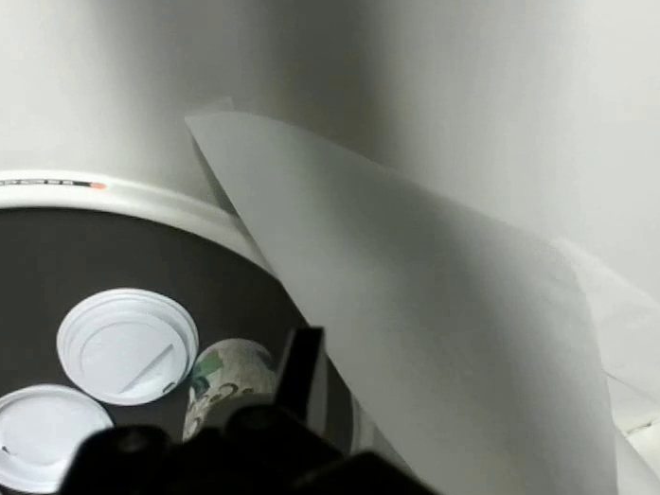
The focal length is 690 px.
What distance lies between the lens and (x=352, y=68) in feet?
1.471

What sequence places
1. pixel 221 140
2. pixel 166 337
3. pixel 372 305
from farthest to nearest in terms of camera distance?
pixel 166 337 → pixel 221 140 → pixel 372 305

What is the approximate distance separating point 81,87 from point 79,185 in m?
0.058

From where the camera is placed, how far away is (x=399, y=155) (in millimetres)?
483

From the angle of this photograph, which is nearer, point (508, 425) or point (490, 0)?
point (508, 425)

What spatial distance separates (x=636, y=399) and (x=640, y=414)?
0.023 m

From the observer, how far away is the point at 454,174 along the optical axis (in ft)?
1.635

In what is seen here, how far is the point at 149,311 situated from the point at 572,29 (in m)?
0.341

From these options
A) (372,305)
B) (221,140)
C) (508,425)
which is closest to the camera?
(508,425)

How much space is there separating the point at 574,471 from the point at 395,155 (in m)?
0.243

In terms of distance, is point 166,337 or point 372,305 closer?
point 372,305

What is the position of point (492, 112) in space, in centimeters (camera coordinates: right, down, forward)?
(11.3, -9.4, 48.1)

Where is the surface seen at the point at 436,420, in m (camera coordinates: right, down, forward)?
(0.060, 0.098, 0.385)

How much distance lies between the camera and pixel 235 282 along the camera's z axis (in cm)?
49.0

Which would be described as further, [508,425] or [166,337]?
[166,337]

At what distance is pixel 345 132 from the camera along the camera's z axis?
467 mm

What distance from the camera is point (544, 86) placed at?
0.479 meters

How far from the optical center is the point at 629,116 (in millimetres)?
504

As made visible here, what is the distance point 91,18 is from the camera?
0.409 metres

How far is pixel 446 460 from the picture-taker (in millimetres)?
377

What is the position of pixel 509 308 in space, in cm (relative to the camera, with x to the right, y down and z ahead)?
(10.0, 3.4, 37.9)

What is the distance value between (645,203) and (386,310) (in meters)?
0.271

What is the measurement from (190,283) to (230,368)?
0.065m
